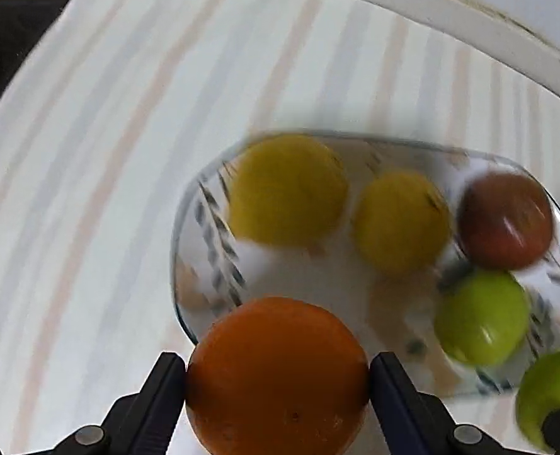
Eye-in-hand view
(1) Depth of the point at (499, 245) from the viewer?
Solution: 19.7 cm
(2) I'd like to know the distance between the point at (533, 224) and the point at (241, 256).
Solution: 17.5 cm
(3) What is the depth value of the point at (533, 224)?
Solution: 19.0 cm
(4) Depth reading at the point at (510, 378)?
Solution: 20.1 cm
(5) I'd like to know the distance between the point at (510, 378) and the point at (499, 245).
Solution: 8.8 cm
(6) depth from camera for the point at (241, 256)
Solution: 22.6 cm
(7) the depth at the point at (167, 374)?
Solution: 10.3 cm
